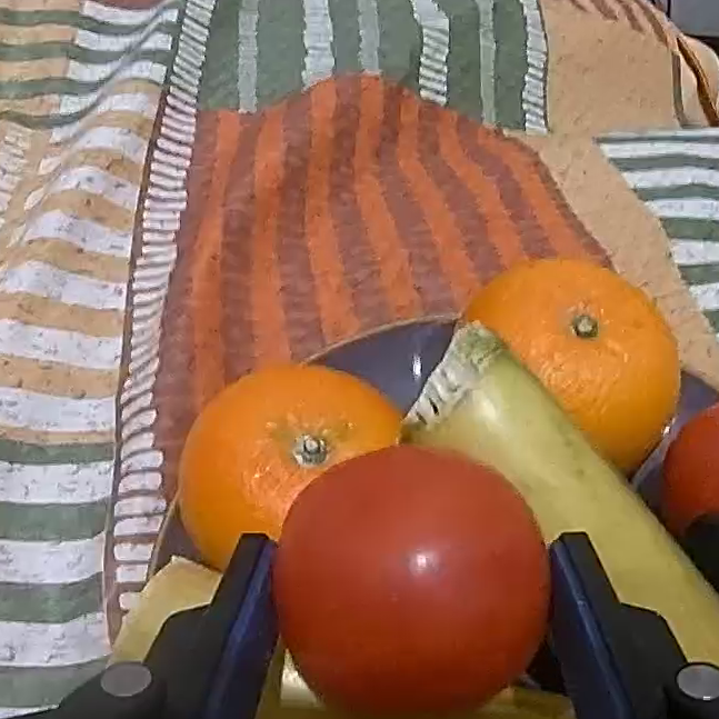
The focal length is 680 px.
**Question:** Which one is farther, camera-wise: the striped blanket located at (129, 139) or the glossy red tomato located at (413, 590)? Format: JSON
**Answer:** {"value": "striped blanket"}

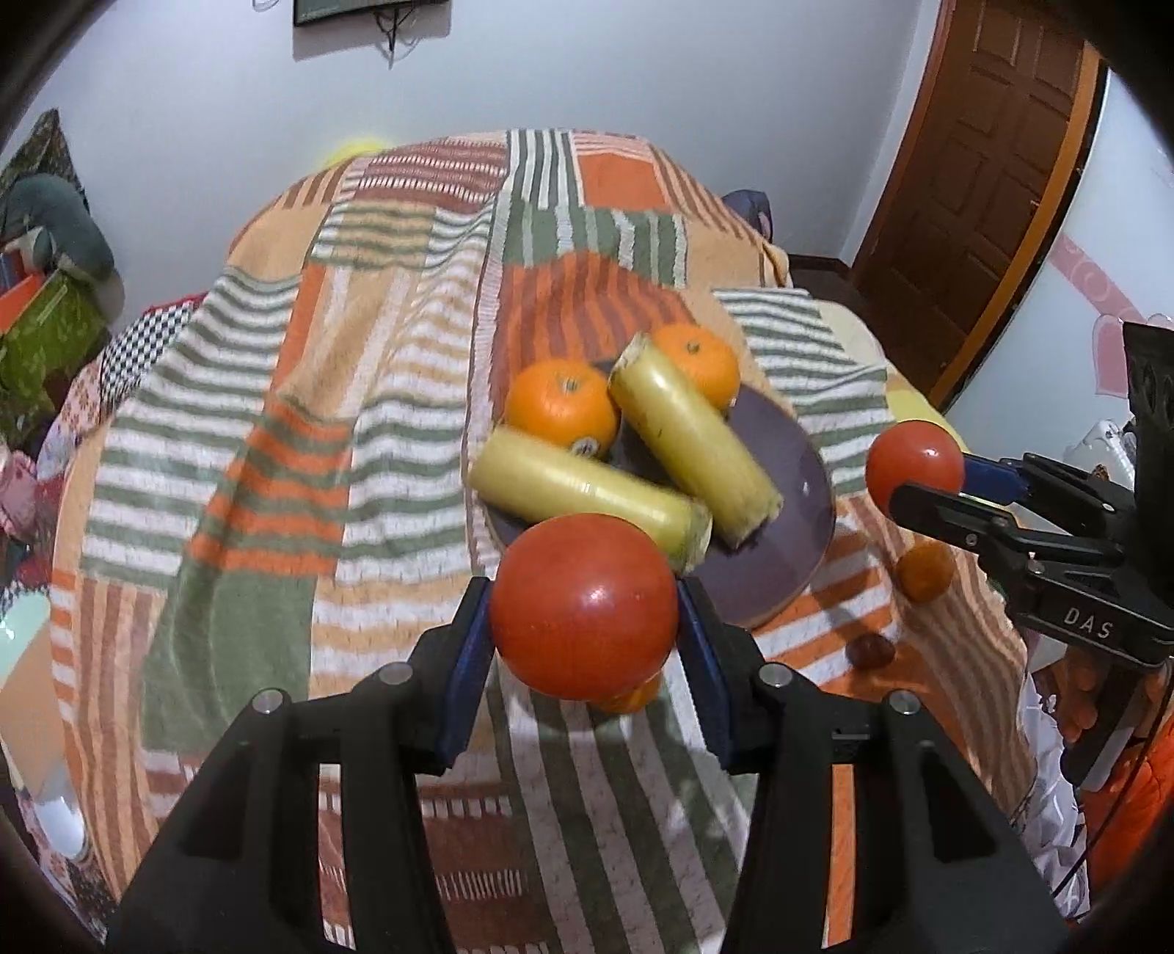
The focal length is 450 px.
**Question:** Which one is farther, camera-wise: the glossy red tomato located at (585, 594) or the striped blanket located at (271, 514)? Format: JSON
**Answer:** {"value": "striped blanket"}

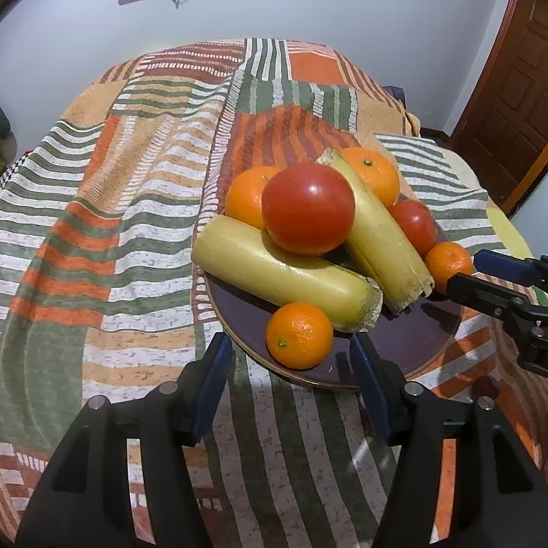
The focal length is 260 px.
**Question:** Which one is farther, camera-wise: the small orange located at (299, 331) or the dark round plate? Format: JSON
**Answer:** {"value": "dark round plate"}

